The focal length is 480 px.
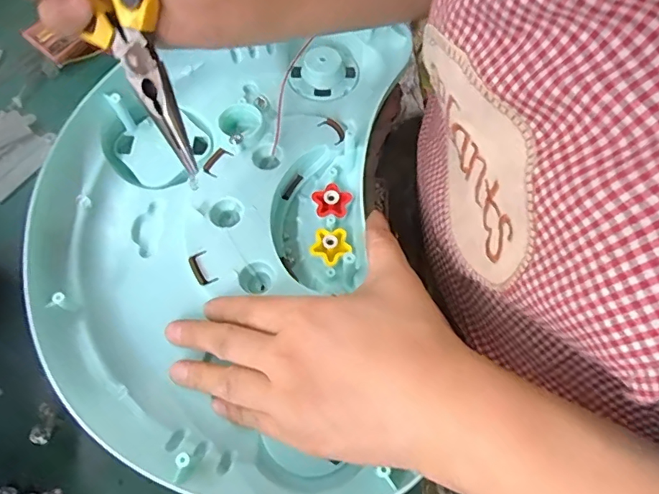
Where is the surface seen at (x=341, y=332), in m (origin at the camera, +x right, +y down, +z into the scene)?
(0.005, 0.038, 0.217)

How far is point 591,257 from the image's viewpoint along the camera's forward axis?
0.515 ft

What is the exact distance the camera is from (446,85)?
0.732 feet

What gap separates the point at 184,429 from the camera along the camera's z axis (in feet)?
0.82

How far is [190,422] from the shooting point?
0.26 m

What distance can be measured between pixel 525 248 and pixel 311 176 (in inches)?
7.30

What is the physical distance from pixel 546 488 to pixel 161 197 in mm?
270

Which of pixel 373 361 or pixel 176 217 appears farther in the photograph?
pixel 176 217

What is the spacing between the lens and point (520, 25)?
0.17 meters

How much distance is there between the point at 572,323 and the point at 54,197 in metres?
0.28

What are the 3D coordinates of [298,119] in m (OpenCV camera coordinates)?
(-0.022, -0.091, 0.345)

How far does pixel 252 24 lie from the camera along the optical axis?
249mm

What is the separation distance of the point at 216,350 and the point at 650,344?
0.19 metres

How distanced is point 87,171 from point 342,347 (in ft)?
0.69

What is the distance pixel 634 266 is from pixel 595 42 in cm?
7.0

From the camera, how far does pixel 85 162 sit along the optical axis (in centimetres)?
31.4

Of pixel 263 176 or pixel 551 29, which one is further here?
pixel 263 176

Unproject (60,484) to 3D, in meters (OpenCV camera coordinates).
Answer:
(-0.158, 0.140, 0.286)

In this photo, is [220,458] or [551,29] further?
[220,458]

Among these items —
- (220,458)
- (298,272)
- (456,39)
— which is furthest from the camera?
(298,272)

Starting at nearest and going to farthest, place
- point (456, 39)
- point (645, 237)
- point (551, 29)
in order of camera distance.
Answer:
point (645, 237), point (551, 29), point (456, 39)

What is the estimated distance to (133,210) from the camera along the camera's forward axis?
31.7 cm

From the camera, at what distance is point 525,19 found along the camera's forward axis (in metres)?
0.17
